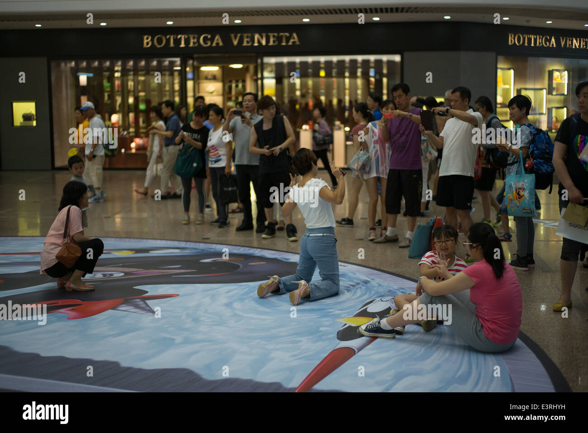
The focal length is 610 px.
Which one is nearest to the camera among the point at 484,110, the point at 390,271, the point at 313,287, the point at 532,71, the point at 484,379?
the point at 484,379

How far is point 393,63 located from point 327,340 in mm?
13000

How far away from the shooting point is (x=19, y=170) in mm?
16891

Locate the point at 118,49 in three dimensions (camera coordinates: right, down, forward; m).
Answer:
(-4.70, -4.47, 16.28)

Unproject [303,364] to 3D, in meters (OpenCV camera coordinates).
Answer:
(0.06, 0.90, 3.70)

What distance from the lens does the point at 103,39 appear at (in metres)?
16.3

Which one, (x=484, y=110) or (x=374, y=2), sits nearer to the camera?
(x=484, y=110)

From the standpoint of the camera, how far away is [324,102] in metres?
16.8

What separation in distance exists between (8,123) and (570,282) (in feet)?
53.0

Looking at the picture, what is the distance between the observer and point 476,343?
3791mm

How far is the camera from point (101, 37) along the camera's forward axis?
1625cm

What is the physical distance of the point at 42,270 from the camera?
518cm

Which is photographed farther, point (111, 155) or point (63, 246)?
point (111, 155)

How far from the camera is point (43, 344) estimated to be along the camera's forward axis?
4090mm

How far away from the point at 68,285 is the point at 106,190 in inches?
302

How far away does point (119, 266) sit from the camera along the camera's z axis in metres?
6.25

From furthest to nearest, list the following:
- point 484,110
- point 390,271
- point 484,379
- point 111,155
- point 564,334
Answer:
point 111,155, point 484,110, point 390,271, point 564,334, point 484,379

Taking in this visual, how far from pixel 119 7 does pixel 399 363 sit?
12.3 meters

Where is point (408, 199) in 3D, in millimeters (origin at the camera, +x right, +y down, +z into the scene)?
(1311, -200, 6988)

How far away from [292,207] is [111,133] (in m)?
11.8

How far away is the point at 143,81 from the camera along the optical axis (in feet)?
54.7

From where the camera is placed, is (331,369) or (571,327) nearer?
(331,369)

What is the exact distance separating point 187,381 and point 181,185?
8575mm
